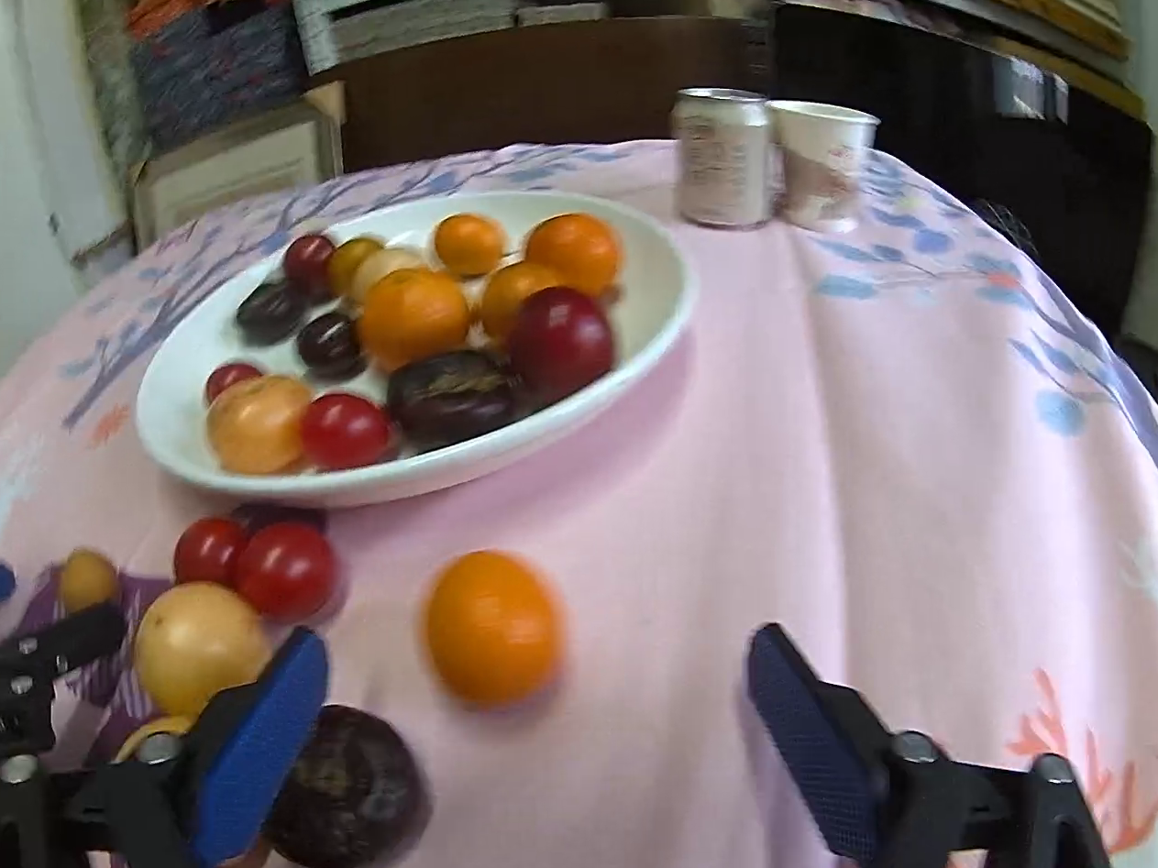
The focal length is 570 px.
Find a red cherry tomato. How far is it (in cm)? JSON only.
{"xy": [289, 565], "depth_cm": 14.6}
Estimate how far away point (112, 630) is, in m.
0.150
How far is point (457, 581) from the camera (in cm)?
12.8
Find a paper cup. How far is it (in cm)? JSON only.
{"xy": [823, 138], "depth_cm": 27.2}
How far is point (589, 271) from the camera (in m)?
0.233
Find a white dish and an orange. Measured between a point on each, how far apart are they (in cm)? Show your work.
White dish: at (645, 288), depth ≈ 24.2 cm
Orange: at (492, 622), depth ≈ 12.1 cm
Offset across the image ≈ 13.1 cm
Depth offset = 24.2 − 12.1 = 12.1 cm
Straight-line distance = √(offset across the image² + depth offset²) = √(13.1² + 12.1²) = 17.8 cm
